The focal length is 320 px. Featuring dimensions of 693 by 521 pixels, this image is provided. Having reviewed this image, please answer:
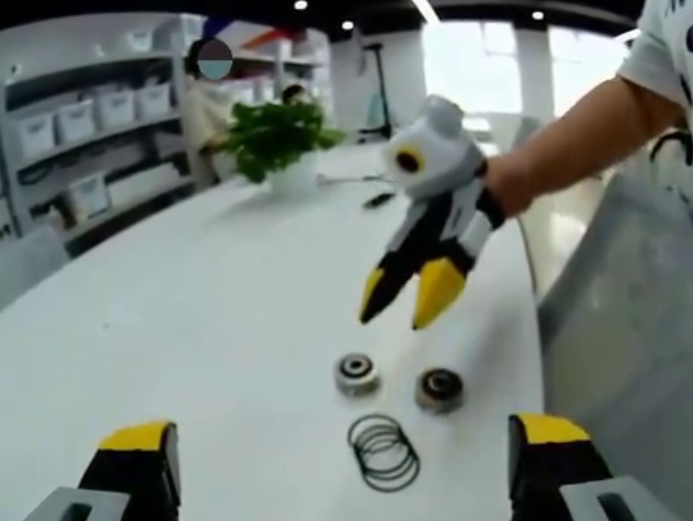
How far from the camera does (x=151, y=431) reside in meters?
0.079

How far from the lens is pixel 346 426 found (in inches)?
9.45

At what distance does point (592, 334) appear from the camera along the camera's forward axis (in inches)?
9.77

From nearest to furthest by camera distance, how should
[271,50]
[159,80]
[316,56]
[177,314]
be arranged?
[177,314] → [159,80] → [271,50] → [316,56]

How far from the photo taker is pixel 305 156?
0.876 metres

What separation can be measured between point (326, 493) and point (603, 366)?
260mm

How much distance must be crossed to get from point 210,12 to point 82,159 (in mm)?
2293

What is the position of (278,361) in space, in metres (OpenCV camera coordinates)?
(-0.071, 0.106, 0.319)

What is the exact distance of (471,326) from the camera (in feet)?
1.090

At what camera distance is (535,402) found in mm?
226

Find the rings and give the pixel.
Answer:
[384,450]

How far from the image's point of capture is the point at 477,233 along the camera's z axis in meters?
0.234

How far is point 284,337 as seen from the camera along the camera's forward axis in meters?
0.355

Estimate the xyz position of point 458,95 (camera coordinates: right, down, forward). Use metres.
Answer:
(1.720, -2.540, 4.269)

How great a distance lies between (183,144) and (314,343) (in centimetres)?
289.1

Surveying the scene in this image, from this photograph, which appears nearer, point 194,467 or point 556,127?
point 194,467

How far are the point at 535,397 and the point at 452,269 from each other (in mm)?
147

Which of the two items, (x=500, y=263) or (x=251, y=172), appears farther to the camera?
(x=251, y=172)
